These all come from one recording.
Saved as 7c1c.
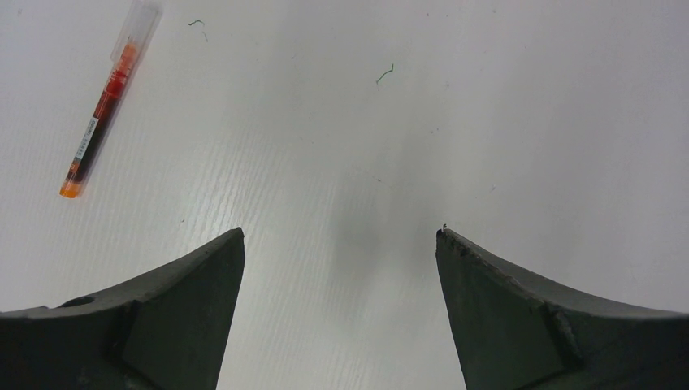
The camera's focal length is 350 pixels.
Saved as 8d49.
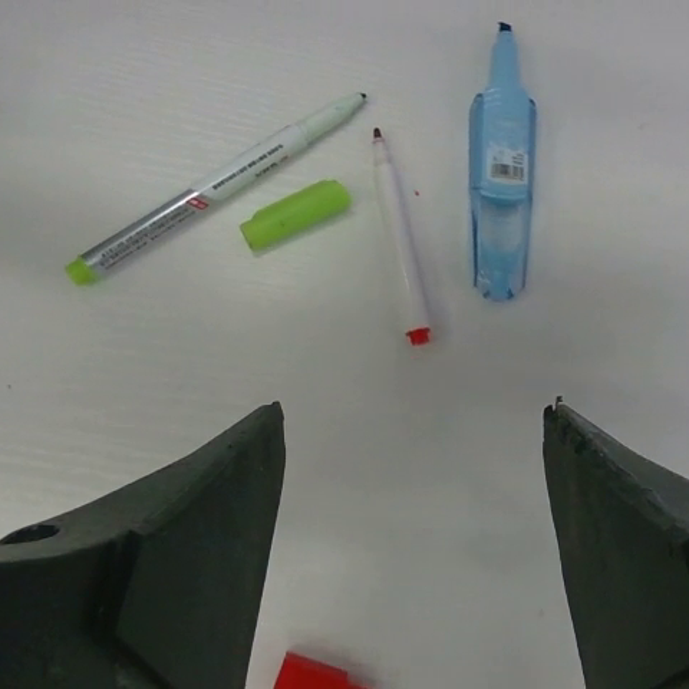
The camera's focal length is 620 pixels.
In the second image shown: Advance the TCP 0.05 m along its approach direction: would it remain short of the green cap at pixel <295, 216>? Yes.
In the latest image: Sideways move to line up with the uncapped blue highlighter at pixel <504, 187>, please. 0.034 m to the right.
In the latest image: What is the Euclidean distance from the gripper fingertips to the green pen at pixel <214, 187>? 0.132 m.
